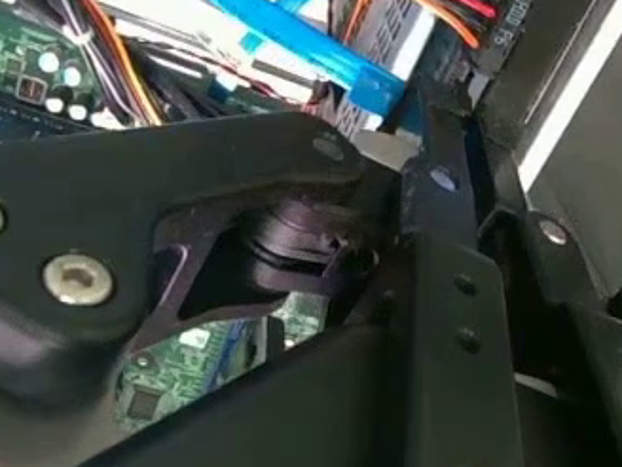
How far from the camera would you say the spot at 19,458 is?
Around 2.7 inches.
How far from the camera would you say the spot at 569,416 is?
Around 3.4 inches.
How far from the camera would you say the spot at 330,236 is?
Around 4.4 inches.
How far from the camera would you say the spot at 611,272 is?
Around 8.8 inches.
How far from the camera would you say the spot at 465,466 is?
Around 2.6 inches.
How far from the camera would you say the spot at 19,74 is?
Around 12.4 inches.
